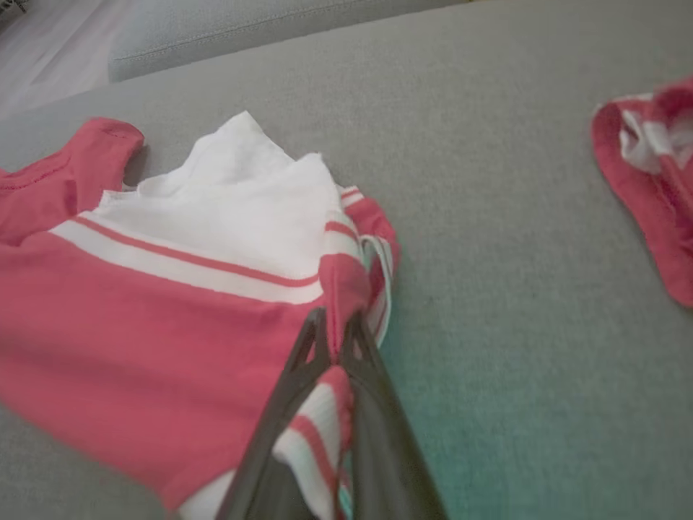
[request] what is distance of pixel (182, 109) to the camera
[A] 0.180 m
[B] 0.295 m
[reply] [B]
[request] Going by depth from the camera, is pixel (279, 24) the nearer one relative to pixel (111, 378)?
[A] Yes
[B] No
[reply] [B]
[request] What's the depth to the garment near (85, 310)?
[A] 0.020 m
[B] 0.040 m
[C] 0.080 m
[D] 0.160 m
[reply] [D]
